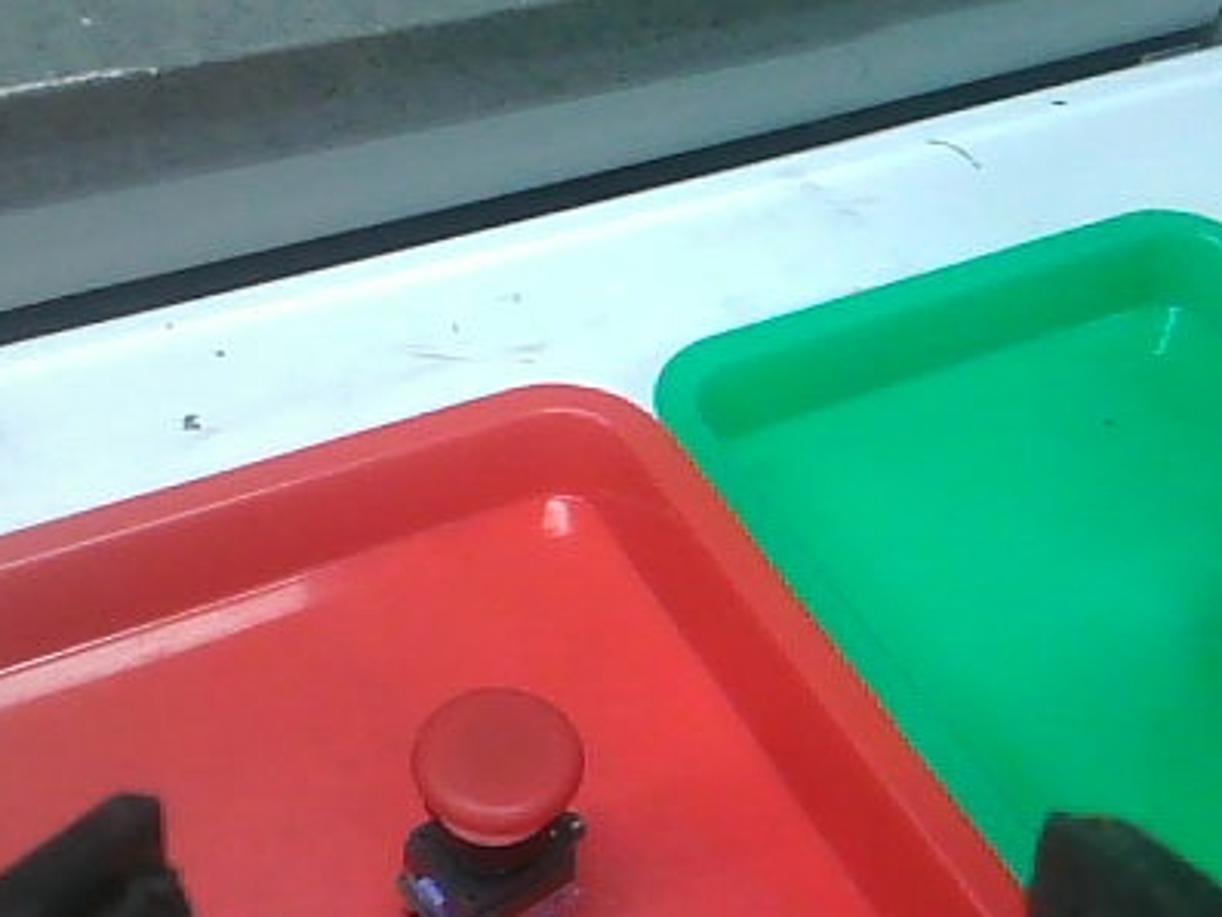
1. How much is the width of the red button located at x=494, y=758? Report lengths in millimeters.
Probably around 37mm.
